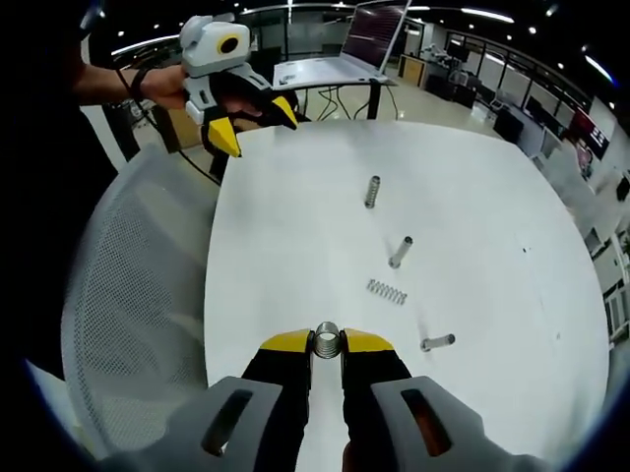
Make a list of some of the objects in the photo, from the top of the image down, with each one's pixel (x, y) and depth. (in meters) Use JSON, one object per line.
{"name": "metal pin", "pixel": [374, 183], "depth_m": 0.284}
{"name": "metal pin", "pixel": [395, 261], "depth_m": 0.260}
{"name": "metal pin", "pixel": [427, 344], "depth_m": 0.199}

